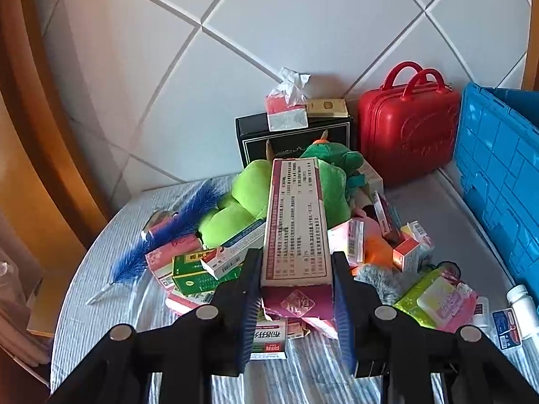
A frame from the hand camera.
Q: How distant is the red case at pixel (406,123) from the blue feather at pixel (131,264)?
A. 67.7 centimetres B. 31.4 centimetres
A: A
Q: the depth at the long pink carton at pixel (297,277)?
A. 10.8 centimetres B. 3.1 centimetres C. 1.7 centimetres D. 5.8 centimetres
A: A
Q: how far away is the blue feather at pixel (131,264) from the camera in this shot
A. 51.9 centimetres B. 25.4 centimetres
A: A
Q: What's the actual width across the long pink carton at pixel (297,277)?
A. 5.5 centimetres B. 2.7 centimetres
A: B
